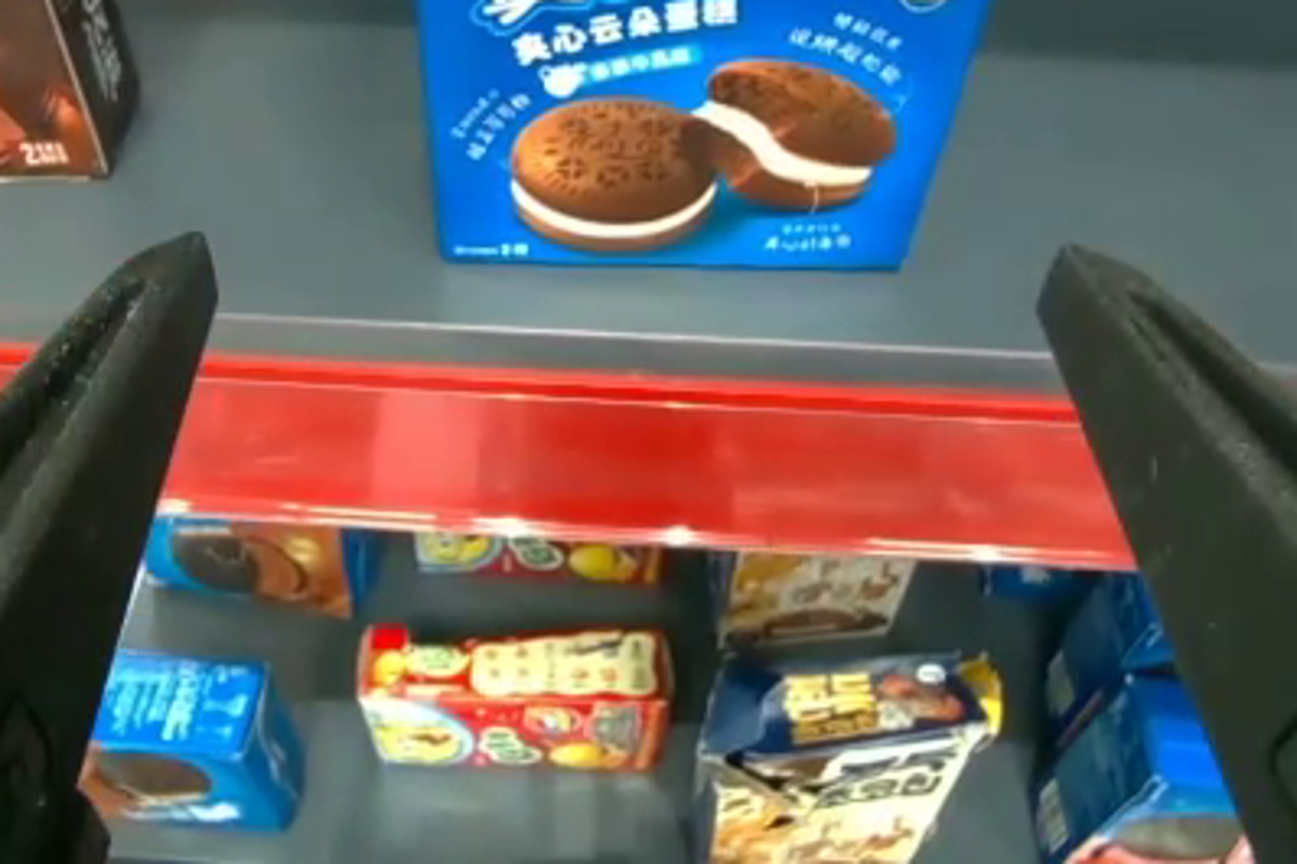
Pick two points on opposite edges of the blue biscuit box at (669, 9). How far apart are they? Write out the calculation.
Real size ~ 10.9 cm
Opposite edges: (418, 9), (982, 9)
Size in the image = 982 - 418 = 564 px
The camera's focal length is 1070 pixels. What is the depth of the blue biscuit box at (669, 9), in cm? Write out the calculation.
Depth = focal length * real size / size in the image = 1070 * 10.9 / 564 = 20.7 cm
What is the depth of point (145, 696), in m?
0.506
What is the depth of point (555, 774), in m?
0.566
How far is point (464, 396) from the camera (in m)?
0.237
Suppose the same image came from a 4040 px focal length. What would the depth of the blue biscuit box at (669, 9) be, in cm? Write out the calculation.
Depth = focal length * real size / size in the image = 4040 * 10.9 / 564 = 78.1 cm
